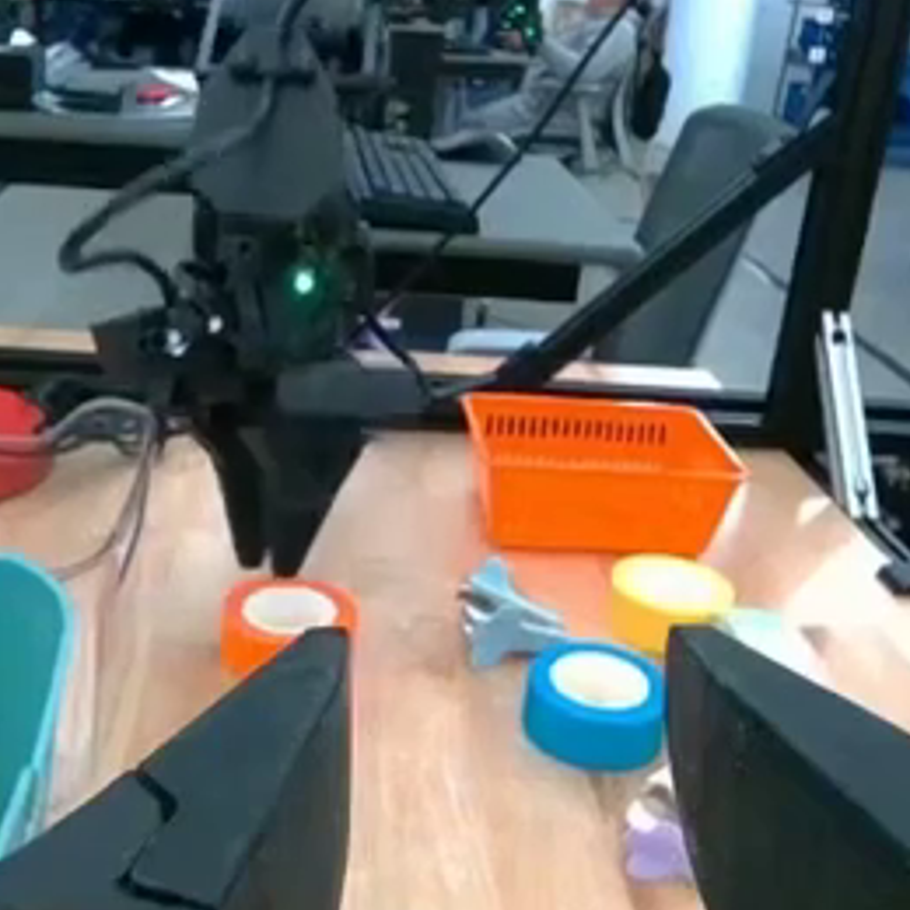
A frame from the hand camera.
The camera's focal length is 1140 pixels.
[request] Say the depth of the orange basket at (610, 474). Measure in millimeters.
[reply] 634
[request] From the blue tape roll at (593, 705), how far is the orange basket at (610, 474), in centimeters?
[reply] 19.2
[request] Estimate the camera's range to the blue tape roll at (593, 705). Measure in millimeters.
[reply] 471
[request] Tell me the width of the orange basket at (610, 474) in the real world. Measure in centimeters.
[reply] 14.8
